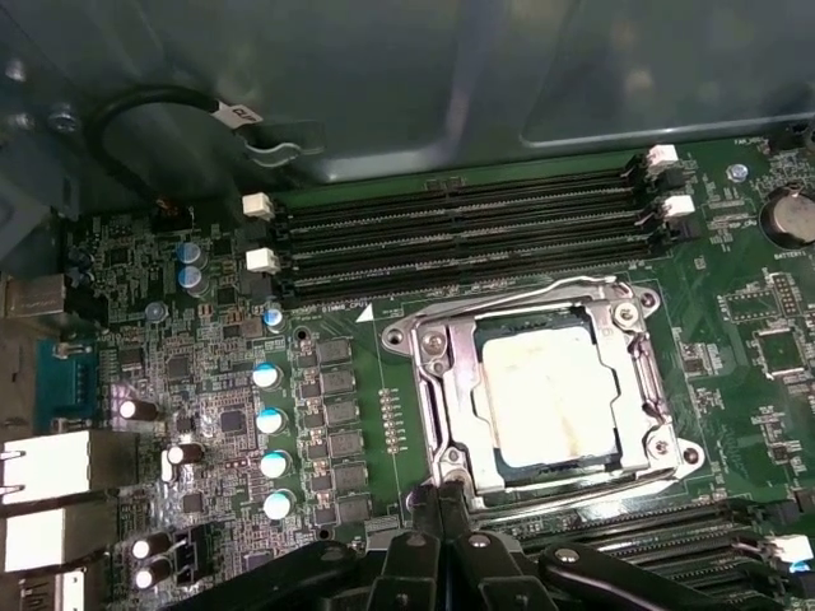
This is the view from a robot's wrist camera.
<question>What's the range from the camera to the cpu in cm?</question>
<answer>about 16.8 centimetres</answer>
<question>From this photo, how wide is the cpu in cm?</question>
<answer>about 4.4 centimetres</answer>
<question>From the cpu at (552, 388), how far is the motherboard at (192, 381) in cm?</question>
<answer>about 12.1 centimetres</answer>
